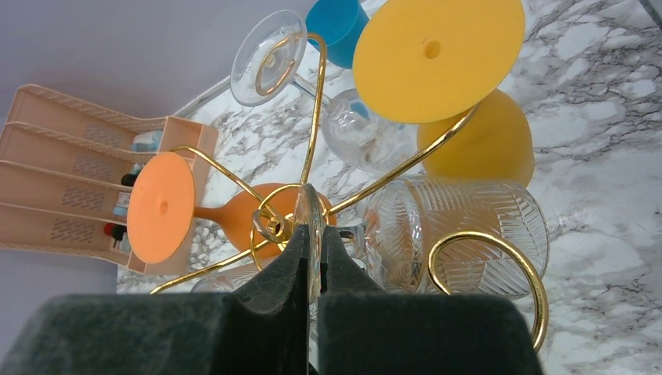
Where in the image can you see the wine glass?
(457, 212)

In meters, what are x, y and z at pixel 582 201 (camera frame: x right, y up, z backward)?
(0.291, -0.014, -0.390)

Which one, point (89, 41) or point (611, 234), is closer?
point (611, 234)

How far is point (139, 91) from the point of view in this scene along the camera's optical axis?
0.801 m

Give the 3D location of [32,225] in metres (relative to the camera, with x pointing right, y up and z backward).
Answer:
(-0.657, -0.078, -0.732)

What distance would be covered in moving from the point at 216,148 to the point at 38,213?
16.40 inches

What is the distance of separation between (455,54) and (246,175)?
58.8 cm

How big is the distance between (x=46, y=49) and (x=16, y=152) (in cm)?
22.8

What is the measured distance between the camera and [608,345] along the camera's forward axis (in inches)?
13.75

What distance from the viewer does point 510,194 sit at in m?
0.180

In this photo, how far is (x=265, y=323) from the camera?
0.044 metres

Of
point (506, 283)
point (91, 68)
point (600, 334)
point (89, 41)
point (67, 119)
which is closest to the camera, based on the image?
point (506, 283)

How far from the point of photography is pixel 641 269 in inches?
13.78

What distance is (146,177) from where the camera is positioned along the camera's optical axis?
9.52 inches

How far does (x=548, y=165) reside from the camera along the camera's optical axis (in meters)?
0.417

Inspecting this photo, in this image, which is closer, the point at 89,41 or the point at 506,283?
the point at 506,283

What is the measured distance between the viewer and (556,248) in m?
0.392

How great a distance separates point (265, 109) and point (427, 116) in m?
0.603
